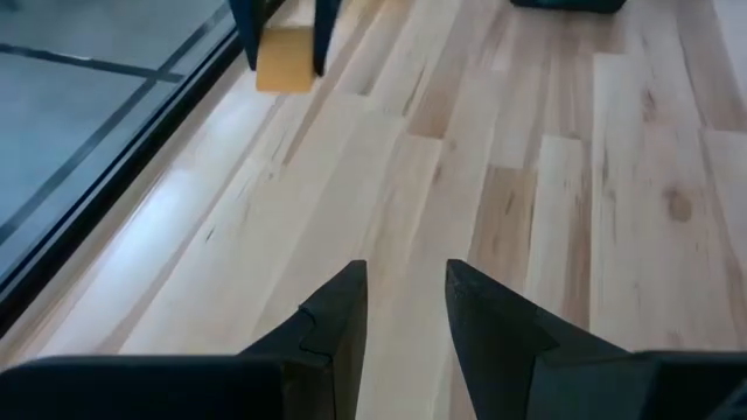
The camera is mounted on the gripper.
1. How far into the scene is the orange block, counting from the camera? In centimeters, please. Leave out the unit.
21.8
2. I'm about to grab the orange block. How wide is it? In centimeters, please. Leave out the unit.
3.1
